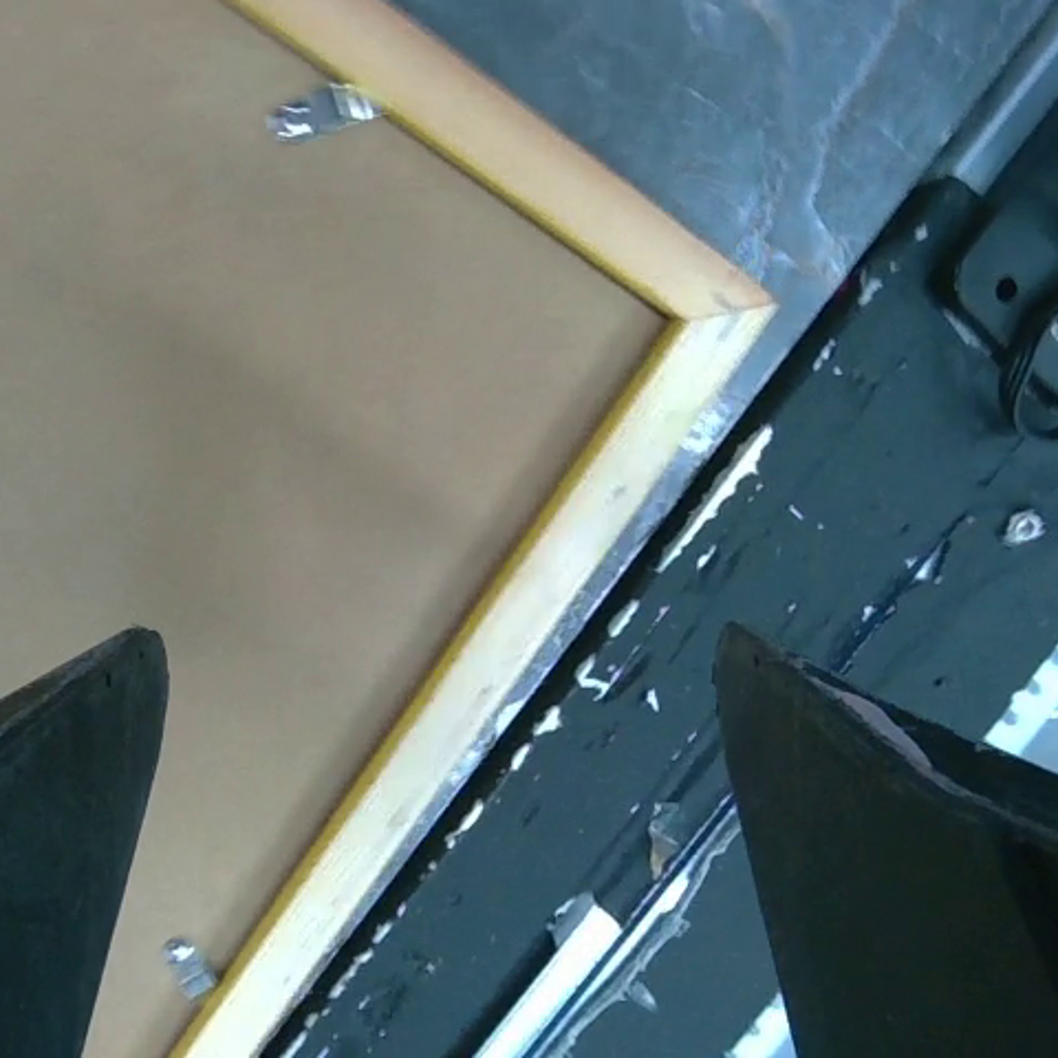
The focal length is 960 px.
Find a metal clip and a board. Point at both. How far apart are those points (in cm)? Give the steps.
Metal clip: at (333, 109), depth ≈ 20.4 cm
Board: at (9, 364), depth ≈ 21.2 cm
Offset in the image plane ≈ 9.1 cm
Depth offset = 21.2 - 20.4 = 0.8 cm
Distance = √(offset in the image plane² + depth offset²) = √(9.1² + 0.8²) = 9.1 cm
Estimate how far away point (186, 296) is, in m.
0.21
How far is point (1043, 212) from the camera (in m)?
0.23
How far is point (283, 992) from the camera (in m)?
0.25
